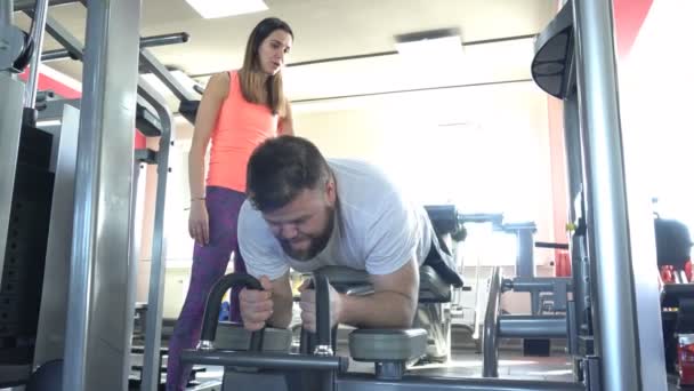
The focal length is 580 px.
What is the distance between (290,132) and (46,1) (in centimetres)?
89

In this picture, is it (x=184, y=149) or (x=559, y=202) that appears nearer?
(x=559, y=202)

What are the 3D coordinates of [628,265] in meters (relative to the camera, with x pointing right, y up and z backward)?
(0.30, -0.08, -0.63)

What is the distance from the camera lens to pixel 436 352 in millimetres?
3076

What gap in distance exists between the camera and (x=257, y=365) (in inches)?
26.3

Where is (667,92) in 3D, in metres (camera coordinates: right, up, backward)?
(1.51, 0.49, -2.75)

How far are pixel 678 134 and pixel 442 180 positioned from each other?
2.73 m

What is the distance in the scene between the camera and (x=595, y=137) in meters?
0.66

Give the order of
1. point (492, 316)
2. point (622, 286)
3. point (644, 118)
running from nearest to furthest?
point (622, 286)
point (644, 118)
point (492, 316)

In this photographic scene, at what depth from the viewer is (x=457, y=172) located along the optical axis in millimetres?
5297

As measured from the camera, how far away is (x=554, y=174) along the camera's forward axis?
485 cm

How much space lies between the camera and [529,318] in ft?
4.63

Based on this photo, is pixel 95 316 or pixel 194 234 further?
pixel 194 234

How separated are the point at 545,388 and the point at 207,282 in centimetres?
95

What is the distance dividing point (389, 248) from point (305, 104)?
492 cm

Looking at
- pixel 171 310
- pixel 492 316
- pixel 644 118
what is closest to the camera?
pixel 644 118

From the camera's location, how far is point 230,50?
457 cm

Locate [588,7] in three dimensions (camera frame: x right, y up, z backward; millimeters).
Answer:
(282, 219, -678)

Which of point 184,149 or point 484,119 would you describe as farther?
point 184,149

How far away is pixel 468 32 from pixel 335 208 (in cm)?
356

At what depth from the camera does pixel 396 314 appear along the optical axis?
0.92 meters

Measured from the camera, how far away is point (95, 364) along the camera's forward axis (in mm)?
731

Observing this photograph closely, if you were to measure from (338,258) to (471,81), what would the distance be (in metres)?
4.36
